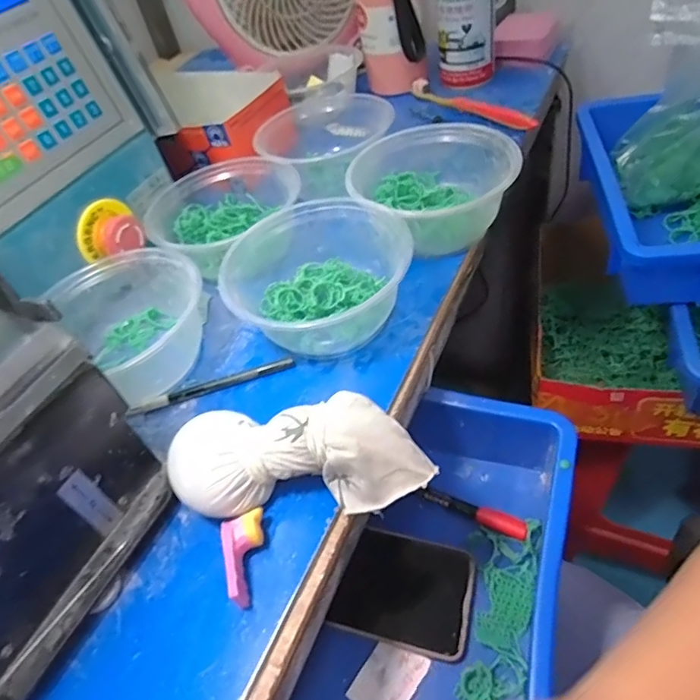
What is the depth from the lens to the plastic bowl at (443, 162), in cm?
44.9
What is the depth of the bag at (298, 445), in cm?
30.7
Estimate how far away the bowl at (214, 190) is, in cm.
46.5
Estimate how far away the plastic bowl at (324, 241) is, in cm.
39.4
